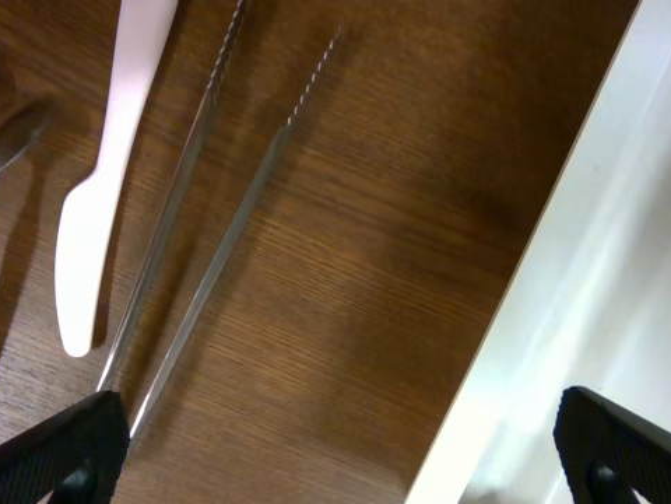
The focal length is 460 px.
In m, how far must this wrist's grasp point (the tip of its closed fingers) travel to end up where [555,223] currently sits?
0.100

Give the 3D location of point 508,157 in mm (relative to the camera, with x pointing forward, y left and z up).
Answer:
(198, -76, 42)

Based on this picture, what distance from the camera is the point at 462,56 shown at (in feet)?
0.638

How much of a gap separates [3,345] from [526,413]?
23.9cm

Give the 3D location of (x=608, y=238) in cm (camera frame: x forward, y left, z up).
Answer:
(19.9, -12.2, 0.6)

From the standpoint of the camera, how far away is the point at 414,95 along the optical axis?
19.6cm

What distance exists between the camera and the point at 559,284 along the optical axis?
5.92 inches

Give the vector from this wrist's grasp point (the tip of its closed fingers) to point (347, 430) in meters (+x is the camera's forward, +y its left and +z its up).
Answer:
(0.112, -0.004, -0.048)

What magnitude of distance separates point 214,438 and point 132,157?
131 mm

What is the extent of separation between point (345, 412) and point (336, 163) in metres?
0.112

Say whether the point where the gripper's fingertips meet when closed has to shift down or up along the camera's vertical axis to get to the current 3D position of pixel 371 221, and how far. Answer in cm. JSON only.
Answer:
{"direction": "up", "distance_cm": 4.7}

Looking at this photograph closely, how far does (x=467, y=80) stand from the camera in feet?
0.641

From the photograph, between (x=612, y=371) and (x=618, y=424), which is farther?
(x=612, y=371)

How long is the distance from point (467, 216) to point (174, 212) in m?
0.129

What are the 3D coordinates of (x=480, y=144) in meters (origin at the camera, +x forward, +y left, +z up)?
(0.197, -0.063, 0.047)

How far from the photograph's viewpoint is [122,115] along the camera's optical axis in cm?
19.5

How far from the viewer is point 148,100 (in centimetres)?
19.6

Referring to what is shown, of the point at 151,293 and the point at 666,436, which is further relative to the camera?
the point at 151,293

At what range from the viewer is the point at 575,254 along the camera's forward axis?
0.491 ft

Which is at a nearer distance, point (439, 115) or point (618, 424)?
point (618, 424)

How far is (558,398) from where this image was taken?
20.5 centimetres

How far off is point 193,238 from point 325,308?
6.6 cm

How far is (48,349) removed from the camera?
0.205m

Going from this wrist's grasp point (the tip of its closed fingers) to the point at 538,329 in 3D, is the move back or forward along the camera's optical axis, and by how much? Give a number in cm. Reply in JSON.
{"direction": "forward", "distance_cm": 5.7}
